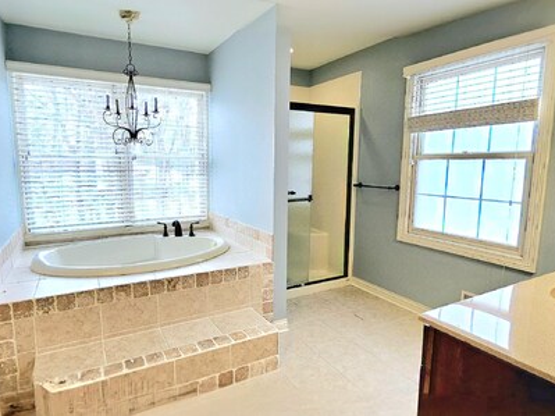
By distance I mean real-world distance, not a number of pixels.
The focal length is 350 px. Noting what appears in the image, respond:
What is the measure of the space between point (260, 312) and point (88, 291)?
1128 millimetres

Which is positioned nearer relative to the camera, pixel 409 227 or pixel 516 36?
pixel 516 36

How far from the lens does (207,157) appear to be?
11.1ft

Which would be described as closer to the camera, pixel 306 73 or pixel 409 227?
pixel 409 227

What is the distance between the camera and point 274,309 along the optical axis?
2.59 metres

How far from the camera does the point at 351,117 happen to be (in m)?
3.47

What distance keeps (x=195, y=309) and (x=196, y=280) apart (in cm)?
19

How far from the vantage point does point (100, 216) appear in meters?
2.95

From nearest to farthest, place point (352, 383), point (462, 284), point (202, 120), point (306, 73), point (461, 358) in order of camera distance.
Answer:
point (461, 358)
point (352, 383)
point (462, 284)
point (202, 120)
point (306, 73)

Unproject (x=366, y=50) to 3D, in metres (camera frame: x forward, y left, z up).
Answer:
(3.26, -0.80, 1.44)

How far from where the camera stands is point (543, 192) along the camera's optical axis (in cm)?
223

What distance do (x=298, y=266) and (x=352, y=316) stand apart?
0.83m

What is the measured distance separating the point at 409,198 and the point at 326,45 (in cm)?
152

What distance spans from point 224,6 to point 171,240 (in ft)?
6.07

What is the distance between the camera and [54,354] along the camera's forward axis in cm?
173

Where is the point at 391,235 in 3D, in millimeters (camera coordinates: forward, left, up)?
(3194, -1002, -250)

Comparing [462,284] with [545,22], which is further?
[462,284]

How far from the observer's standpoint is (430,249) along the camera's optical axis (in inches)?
114

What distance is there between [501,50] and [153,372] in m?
2.82

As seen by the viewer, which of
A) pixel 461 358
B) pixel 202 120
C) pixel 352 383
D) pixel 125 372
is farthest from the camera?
pixel 202 120

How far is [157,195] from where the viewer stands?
319 cm

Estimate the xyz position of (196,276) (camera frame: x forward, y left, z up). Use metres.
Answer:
(2.15, 0.51, -0.43)

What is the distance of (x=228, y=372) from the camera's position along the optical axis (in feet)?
6.50
